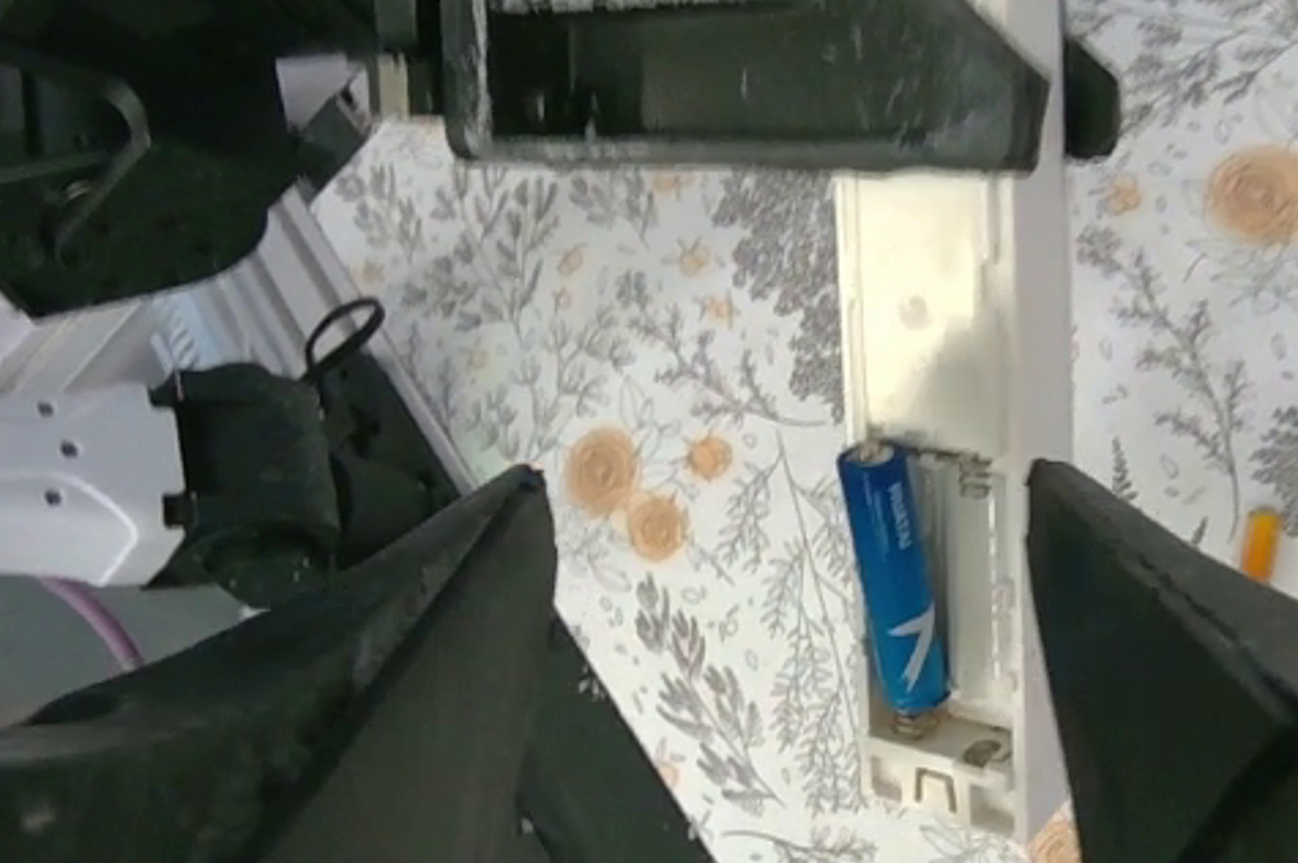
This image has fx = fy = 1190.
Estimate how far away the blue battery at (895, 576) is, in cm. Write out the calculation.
True span: about 4.5 cm
Edge pixels: (870, 442), (924, 727)
Span in pixels = sqrt((924 - 870)^2 + (727 - 442)^2) = 290 px
Distance = focal length * true span / span in pixels = 1190 * 4.5 / 290 = 18.5 cm
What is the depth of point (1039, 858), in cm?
42.2
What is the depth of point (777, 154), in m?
0.16
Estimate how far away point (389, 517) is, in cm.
52.9
